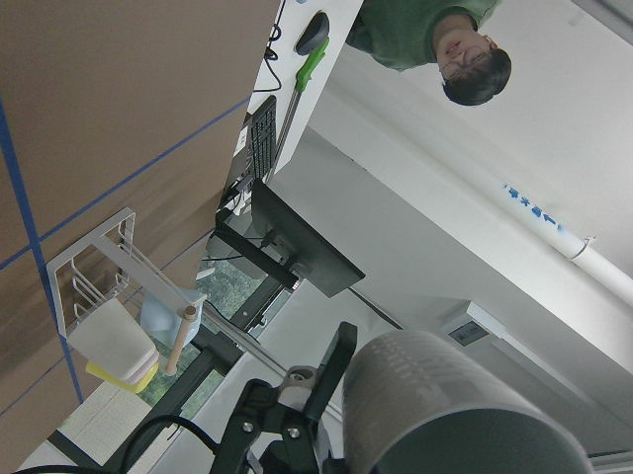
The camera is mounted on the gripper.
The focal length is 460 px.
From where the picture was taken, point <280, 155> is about 1.54 metres away.
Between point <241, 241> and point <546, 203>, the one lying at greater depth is point <546, 203>.
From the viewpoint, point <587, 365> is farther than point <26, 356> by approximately 1.76 metres.
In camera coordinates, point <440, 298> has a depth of 2.69 metres.
